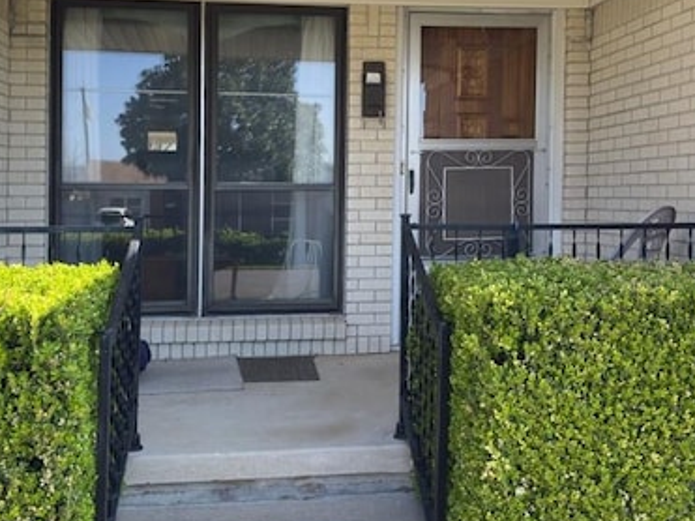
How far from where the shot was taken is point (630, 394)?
259 cm

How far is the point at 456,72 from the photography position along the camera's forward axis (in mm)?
5579

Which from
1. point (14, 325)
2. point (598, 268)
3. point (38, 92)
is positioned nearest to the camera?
point (14, 325)

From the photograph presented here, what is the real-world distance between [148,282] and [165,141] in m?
0.88

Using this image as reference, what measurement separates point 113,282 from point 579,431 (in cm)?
179

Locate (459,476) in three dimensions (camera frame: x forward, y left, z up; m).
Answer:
(2.72, -0.35, -0.68)

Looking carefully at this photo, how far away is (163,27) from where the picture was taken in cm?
535

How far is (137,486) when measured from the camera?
337cm

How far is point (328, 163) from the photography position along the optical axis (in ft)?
18.1

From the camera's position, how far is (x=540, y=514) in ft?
8.48

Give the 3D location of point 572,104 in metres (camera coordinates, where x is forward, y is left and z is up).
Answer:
(5.46, -1.44, 1.00)

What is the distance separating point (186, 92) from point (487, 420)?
3472 millimetres

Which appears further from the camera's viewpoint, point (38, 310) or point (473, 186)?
point (473, 186)

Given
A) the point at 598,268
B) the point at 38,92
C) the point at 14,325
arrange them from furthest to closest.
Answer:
the point at 38,92 → the point at 598,268 → the point at 14,325

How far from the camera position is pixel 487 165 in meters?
5.58

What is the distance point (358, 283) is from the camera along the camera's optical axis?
214 inches

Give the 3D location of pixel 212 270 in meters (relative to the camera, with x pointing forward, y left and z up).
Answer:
(5.41, 0.84, -0.06)

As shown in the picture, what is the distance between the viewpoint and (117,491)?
3.09 metres

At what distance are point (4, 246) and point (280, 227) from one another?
164 cm

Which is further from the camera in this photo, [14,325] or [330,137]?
[330,137]

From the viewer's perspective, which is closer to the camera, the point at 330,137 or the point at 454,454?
the point at 454,454

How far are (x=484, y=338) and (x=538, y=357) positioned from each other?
17 centimetres

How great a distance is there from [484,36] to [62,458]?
4.06 meters
